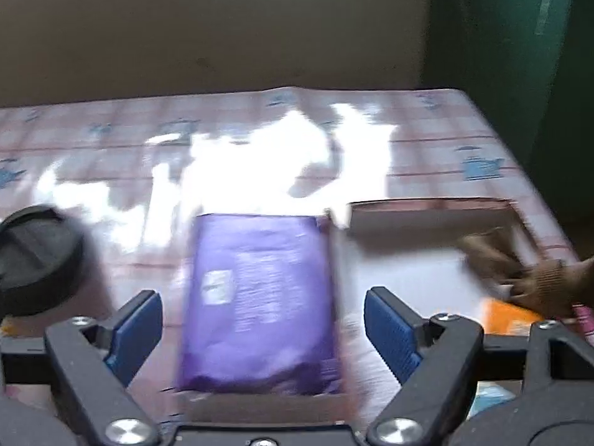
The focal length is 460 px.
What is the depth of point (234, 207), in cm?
46.3
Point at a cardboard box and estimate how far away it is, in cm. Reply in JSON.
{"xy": [436, 216], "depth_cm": 40.7}
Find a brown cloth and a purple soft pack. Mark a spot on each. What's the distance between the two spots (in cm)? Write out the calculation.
Brown cloth: at (547, 278), depth ≈ 29.5 cm
Purple soft pack: at (261, 302), depth ≈ 27.8 cm
Offset in the image plane ≈ 21.4 cm
Depth offset = 29.5 - 27.8 = 1.7 cm
Distance = √(offset in the image plane² + depth offset²) = √(21.4² + 1.7²) = 21.5 cm
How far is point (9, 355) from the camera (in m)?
0.081
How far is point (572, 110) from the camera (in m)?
0.687
